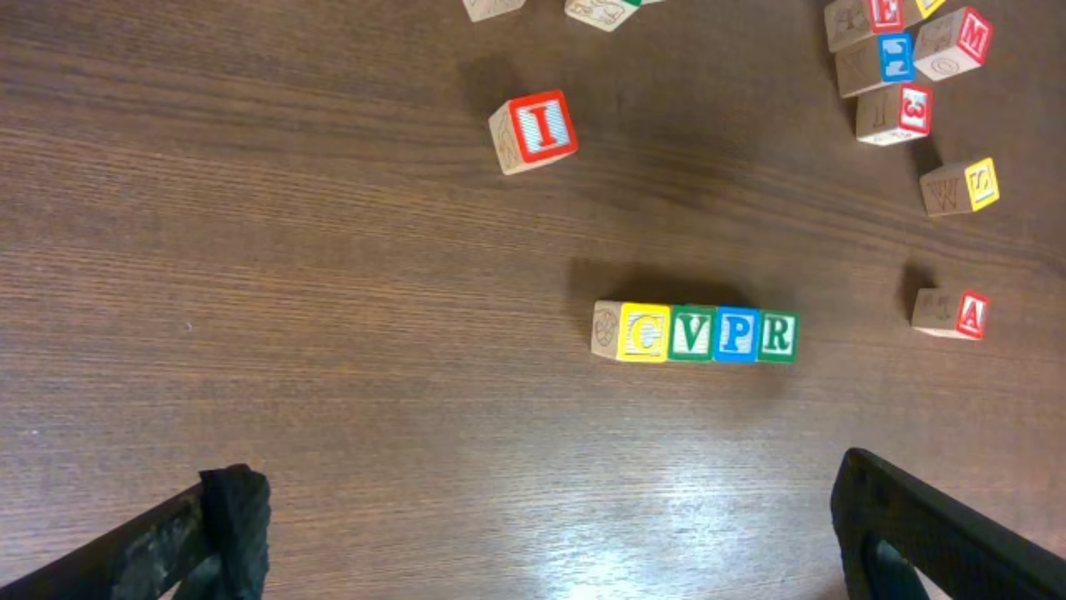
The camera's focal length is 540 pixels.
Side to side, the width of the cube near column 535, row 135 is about 1.6 inches.
